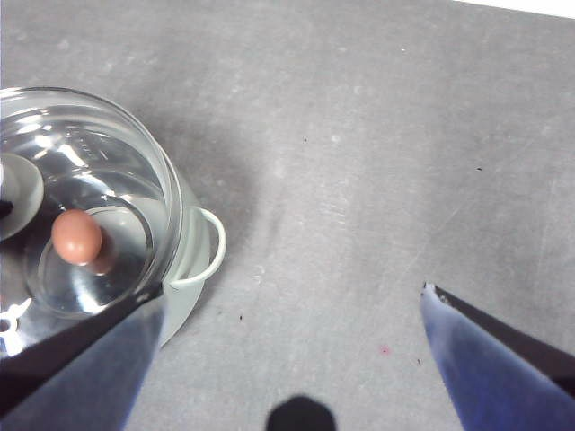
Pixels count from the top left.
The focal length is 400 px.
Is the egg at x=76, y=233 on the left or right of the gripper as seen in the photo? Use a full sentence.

Compared with the jaws, the egg at x=76, y=233 is off to the left.

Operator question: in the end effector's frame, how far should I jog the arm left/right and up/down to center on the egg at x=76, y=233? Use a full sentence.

To center the egg at x=76, y=233 on the tool axis, the gripper moves 20.2 centimetres to the left and 8.2 centimetres down.

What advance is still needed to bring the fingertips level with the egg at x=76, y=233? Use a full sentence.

The remaining forward travel before the fingers are even with the egg at x=76, y=233 is 23.1 centimetres.

